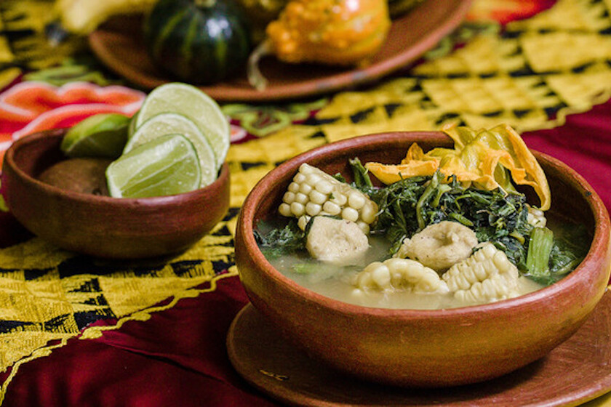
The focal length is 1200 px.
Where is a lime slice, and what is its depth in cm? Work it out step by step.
Pixel: (156, 169)
Endpoints: (107, 182), (197, 158)
Size in pixels = √((197 − 107)² + (182 − 158)²) = 93 px
Real size ≈ 5.1 cm
Distance = focal length × real size / size in pixels = 1200 × 5.1 / 93 = 65.8 cm
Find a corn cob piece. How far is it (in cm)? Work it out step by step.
Pixel: (326, 199)
Endpoints: (287, 190), (377, 211)
Size in pixels = √((377 − 287)² + (211 − 190)²) = 92 px
Real size ≈ 4.4 cm
Distance = focal length × real size / size in pixels = 1200 × 4.4 / 92 = 57.4 cm
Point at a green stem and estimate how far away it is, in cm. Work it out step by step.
Pixel: (254, 65)
Endpoints: (254, 87), (262, 41)
Size in pixels = √((262 − 254)² + (87 − 41)²) = 47 px
Real size ≈ 3.6 cm
Distance = focal length × real size / size in pixels = 1200 × 3.6 / 47 = 91.9 cm
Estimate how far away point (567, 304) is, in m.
0.495
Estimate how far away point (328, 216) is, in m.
0.566
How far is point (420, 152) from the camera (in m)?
0.596
